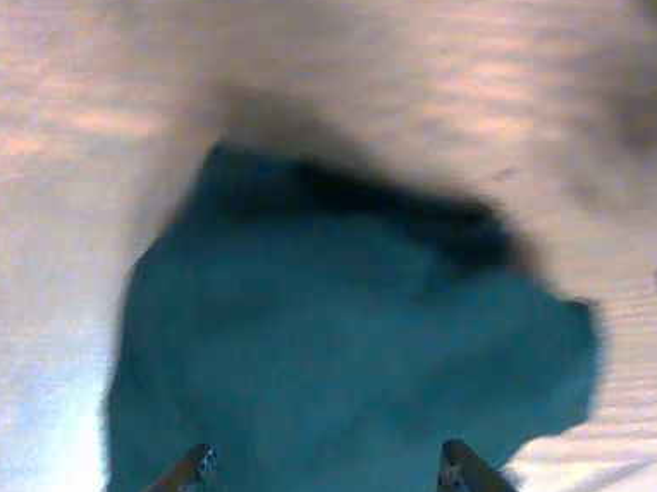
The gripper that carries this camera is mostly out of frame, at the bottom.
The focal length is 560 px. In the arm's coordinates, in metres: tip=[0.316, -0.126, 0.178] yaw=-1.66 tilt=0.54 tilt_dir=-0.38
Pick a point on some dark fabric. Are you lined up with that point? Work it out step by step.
Dark fabric: at (341, 334)
Spot straight below the gripper: (253, 361)
Error right in the picture ≈ 0.043 m
Error up in the picture ≈ 0.013 m
Picture right, in the arm's axes = (cos(yaw), sin(yaw)) = (cos(-1.66), sin(-1.66)) = (-0.089, -0.996)
Picture up, in the arm's axes = (-sin(yaw), cos(yaw)) = (0.996, -0.089)
Move = error right × picture right + error up × picture up = 0.043 × (-0.089, -0.996) + 0.013 × (0.996, -0.089) = (0.009, -0.044) m
Goal = tip + move = (0.316, -0.126) + (0.009, -0.044) = (0.325, -0.170) m
Distance to move = √(0.009² + (-0.044)²) = 0.045 m
Lined up (within 0.02 m)? 0.045 ≥ 0.02, so no
